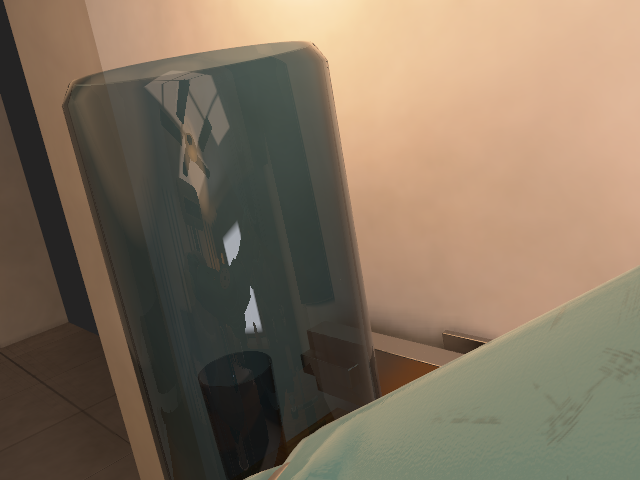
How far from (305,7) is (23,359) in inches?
152.36

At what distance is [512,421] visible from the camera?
68 mm

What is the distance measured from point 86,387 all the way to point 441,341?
304.0 centimetres

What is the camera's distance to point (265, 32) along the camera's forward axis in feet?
2.802

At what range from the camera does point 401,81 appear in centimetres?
70.9

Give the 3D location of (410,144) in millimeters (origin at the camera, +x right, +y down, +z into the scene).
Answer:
(110, -117, 727)

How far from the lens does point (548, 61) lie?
578mm

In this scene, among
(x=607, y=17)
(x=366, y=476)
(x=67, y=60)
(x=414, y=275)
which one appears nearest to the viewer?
(x=366, y=476)

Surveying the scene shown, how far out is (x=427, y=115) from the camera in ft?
2.286

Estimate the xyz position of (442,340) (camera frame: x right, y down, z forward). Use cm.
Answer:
(16.1, 13.2, 78.5)

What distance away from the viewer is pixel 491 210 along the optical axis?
0.673 m

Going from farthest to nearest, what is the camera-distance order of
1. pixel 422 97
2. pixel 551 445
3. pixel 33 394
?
1. pixel 33 394
2. pixel 422 97
3. pixel 551 445

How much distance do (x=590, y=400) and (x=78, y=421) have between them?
3.294m

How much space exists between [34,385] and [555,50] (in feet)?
11.970

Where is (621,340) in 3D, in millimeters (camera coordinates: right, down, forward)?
(33, 11, 65)

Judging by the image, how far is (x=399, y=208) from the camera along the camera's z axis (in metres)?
0.771

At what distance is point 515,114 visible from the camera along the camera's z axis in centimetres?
61.8

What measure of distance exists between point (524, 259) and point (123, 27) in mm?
876

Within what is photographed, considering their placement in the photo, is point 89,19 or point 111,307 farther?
point 111,307

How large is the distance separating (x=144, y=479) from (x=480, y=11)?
183.6 cm

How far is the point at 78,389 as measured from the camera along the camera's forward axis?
3.346 m

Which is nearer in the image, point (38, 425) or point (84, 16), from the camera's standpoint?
point (84, 16)

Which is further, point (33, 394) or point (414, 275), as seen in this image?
point (33, 394)
